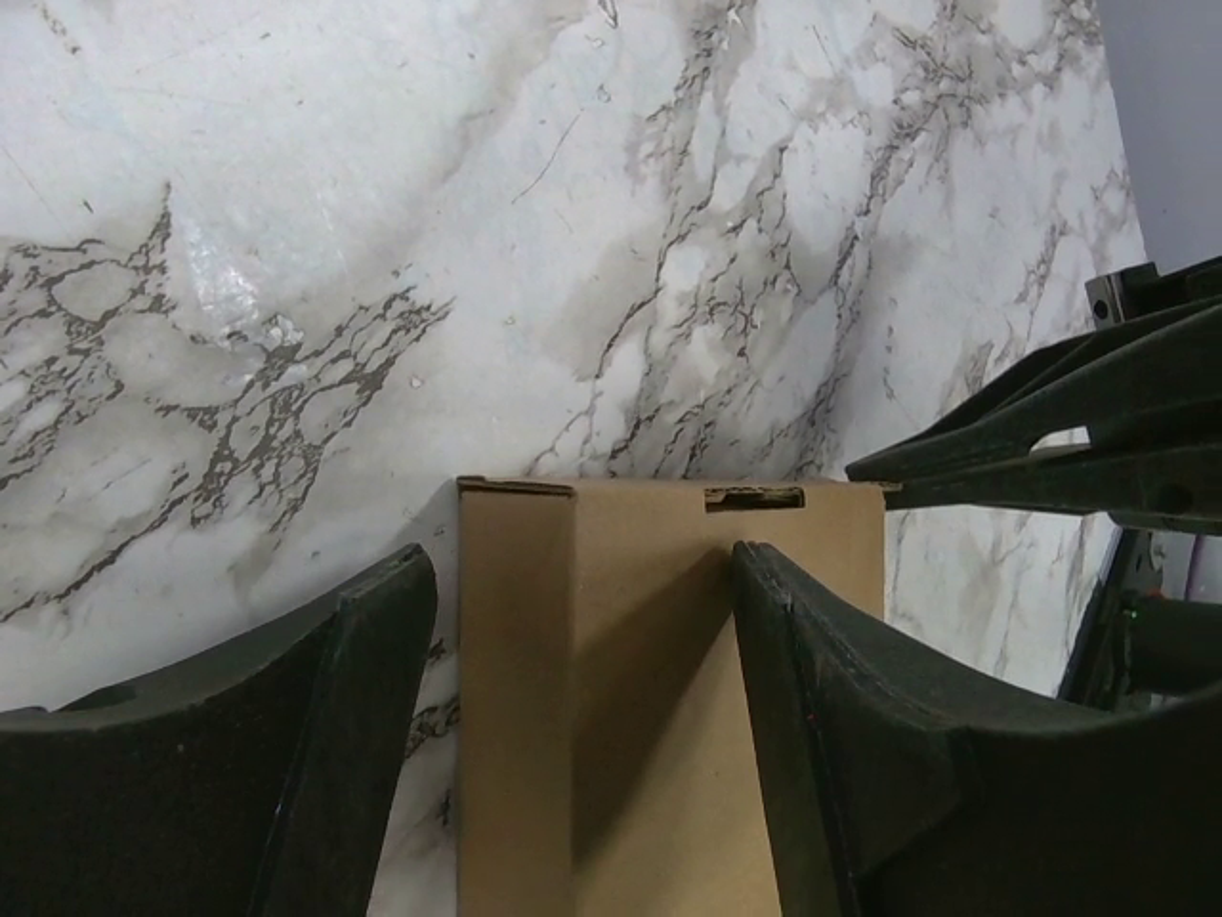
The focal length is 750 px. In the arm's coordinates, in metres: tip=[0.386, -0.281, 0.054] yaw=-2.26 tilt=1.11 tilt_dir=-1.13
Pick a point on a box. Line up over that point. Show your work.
Box: pixel (608, 782)
Going straight down, the gripper lands at: (581, 561)
Offset right in the image ≈ -0.004 m
Offset up in the image ≈ -0.039 m
Image right, in the arm's axes = (cos(yaw), sin(yaw)) = (cos(-2.26), sin(-2.26)) = (-0.636, -0.772)
Image up, in the arm's axes = (-sin(yaw), cos(yaw)) = (0.772, -0.636)
Move = offset right × image right + offset up × image up = -0.004 × (-0.636, -0.772) + (-0.039) × (0.772, -0.636) = (-0.028, 0.028) m
Goal = tip + move = (0.386, -0.281) + (-0.028, 0.028) = (0.358, -0.253) m
Distance to move = √((-0.028)² + 0.028²) = 0.040 m
Lined up before moving (within 0.02 m)? 0.040 ≥ 0.02, so no
